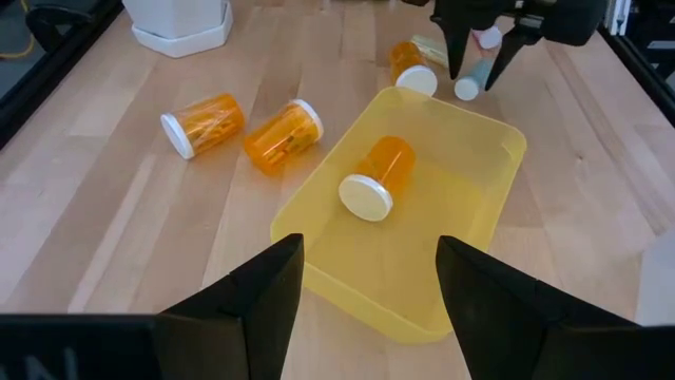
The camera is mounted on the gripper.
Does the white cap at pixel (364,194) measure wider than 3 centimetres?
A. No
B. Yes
B.
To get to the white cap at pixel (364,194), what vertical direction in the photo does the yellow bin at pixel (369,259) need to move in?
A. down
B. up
B.
